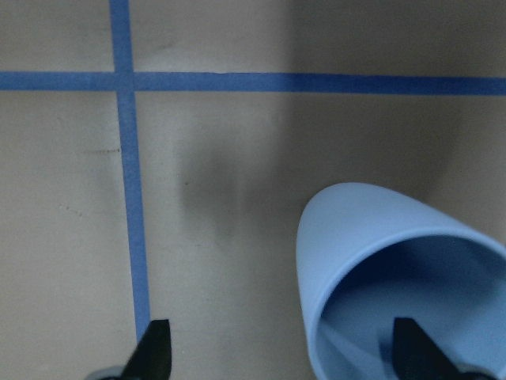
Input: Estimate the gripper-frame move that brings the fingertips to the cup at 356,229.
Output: Right: 2.5 cm, then up: 4.6 cm, then back: 1.9 cm
